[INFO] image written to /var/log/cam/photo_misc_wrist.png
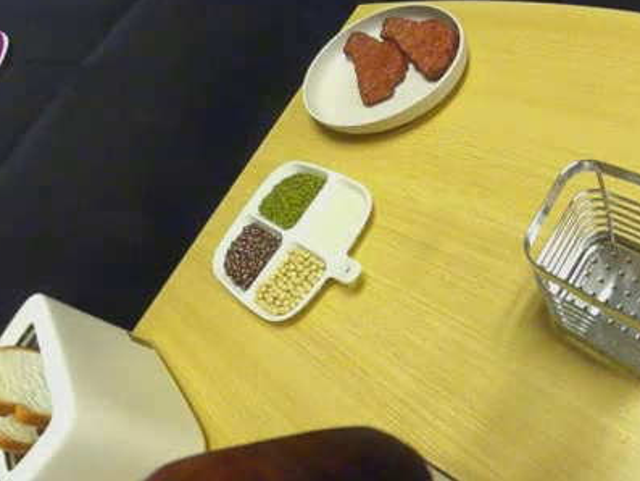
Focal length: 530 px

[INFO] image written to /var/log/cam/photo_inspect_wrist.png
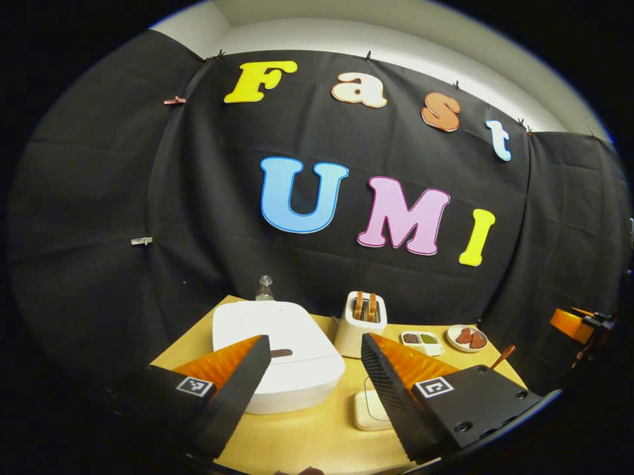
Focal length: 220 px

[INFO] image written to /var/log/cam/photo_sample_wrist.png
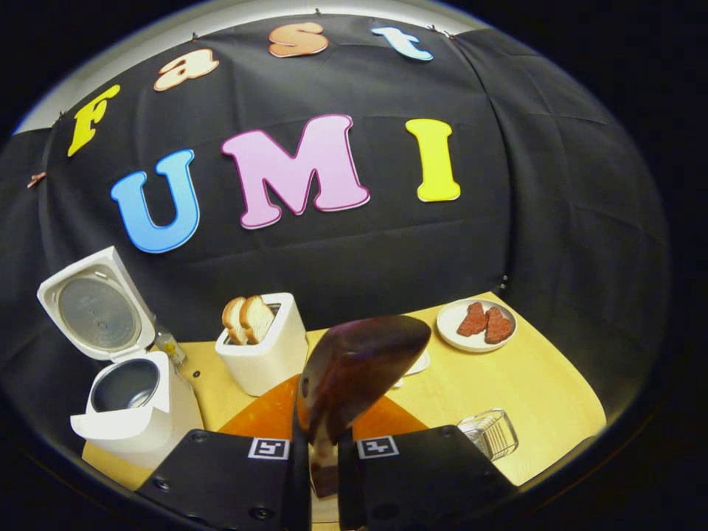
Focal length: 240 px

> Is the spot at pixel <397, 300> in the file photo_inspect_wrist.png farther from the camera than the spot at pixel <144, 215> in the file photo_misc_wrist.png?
yes
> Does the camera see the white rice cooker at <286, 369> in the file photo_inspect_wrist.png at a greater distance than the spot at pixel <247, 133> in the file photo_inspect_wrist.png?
no
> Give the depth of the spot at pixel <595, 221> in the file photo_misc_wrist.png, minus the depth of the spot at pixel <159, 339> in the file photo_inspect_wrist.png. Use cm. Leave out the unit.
-38.2
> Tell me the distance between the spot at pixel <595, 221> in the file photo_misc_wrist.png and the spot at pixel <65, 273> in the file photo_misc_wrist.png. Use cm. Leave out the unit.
60.8
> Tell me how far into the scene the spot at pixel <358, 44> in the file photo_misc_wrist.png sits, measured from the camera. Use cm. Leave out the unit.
60.6
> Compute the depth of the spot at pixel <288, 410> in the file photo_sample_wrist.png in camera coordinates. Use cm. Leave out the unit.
8.9
